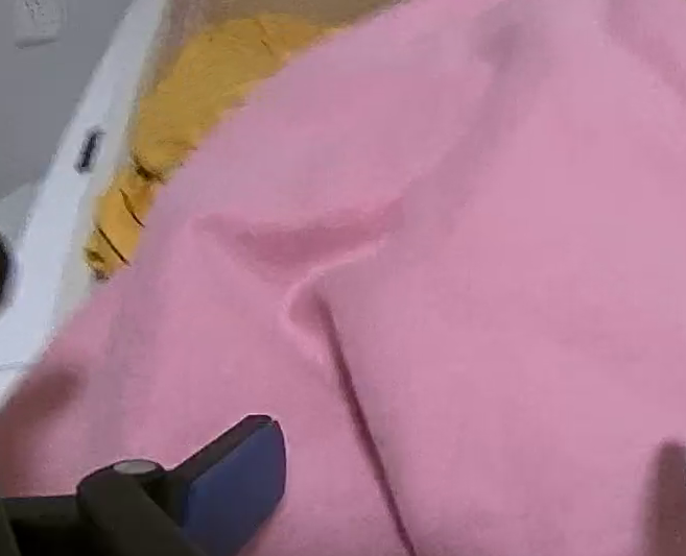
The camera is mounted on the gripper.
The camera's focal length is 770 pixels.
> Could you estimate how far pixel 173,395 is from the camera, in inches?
Depth: 6 in.
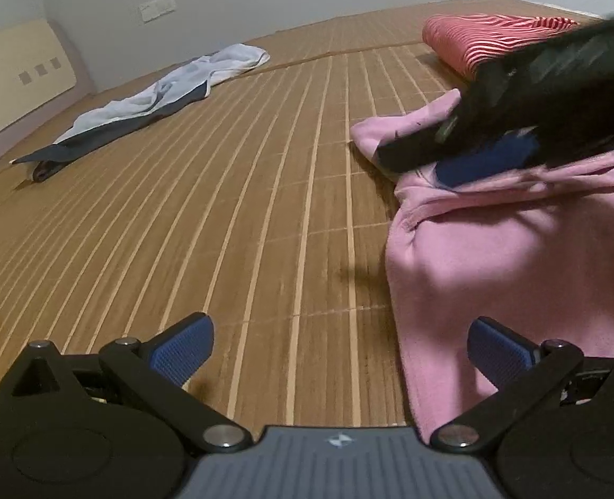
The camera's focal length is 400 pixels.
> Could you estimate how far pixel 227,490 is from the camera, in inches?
Depth: 2 in.
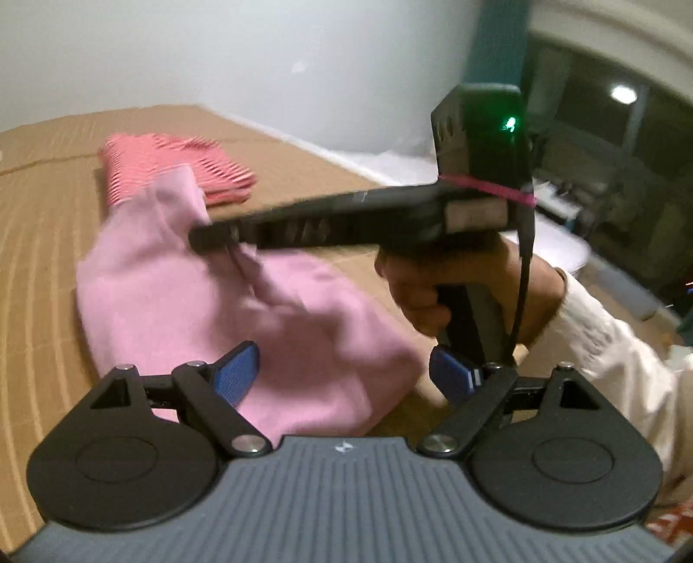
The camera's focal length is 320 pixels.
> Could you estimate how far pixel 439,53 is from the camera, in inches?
Depth: 93 in.
